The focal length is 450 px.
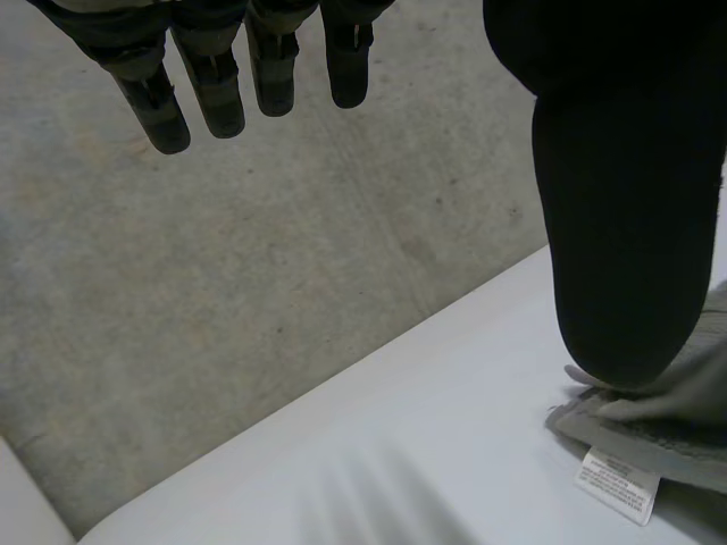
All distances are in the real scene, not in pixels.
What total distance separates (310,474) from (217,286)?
0.980ft

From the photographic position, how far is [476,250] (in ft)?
2.345

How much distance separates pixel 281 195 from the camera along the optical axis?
636 millimetres

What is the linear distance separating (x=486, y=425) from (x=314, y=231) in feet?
1.263

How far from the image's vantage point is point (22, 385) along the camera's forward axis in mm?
562

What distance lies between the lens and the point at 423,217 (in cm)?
69.1

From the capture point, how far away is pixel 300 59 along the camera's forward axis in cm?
63.7

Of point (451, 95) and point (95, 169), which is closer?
point (95, 169)

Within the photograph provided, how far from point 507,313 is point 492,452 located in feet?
0.830

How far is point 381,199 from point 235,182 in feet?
0.694

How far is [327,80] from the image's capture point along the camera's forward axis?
647 millimetres

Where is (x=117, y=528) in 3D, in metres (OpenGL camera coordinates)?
(-0.299, -0.306, -0.535)

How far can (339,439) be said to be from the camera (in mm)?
465

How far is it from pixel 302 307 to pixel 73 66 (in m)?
0.431

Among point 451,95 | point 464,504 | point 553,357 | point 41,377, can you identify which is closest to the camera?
point 464,504

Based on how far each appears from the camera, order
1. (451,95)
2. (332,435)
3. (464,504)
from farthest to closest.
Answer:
1. (451,95)
2. (332,435)
3. (464,504)

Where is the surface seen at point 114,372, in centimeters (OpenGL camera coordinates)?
(-33.2, -12.8, -58.7)

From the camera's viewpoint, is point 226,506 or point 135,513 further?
point 135,513

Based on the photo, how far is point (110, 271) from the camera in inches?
22.97

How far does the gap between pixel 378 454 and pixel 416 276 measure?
338 mm

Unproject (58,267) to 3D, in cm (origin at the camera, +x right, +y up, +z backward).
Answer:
(-39.4, 1.2, -56.8)

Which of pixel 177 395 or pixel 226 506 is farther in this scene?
pixel 177 395

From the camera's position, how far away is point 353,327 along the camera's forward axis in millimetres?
667
